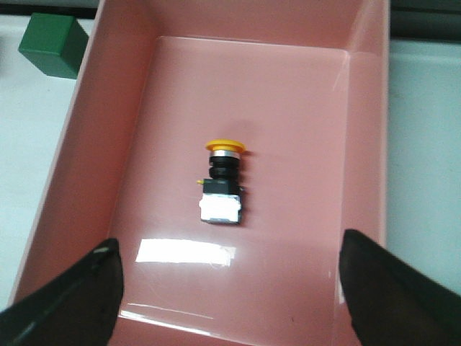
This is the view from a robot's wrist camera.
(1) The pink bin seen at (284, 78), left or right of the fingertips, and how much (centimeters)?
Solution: right 5.5 centimeters
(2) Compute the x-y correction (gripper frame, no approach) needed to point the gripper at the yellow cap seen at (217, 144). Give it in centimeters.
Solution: left 1.5 centimeters / down 2.7 centimeters
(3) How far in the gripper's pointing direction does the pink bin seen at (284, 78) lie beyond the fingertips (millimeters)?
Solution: roughly 292 millimeters
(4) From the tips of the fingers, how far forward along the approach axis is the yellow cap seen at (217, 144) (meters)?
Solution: roughly 0.218 meters
